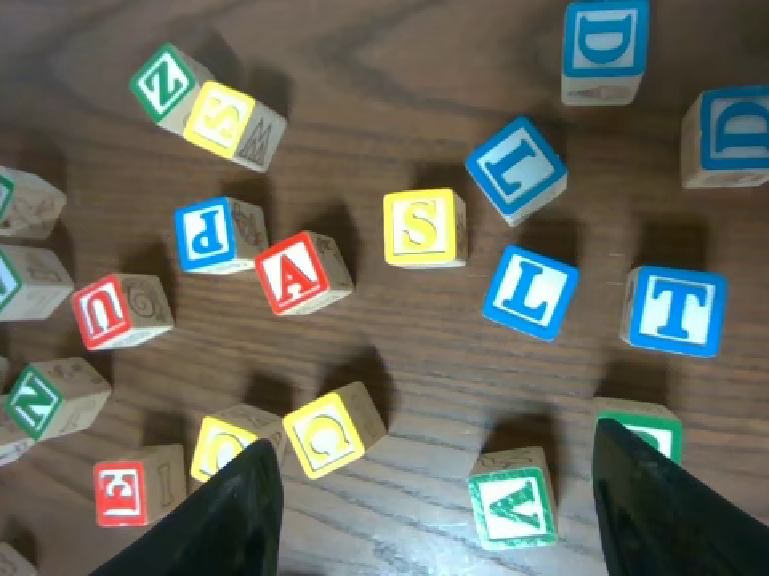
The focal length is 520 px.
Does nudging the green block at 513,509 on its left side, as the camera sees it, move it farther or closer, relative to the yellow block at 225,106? farther
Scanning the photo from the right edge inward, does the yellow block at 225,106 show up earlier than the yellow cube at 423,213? no
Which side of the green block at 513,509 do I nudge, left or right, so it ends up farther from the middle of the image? left
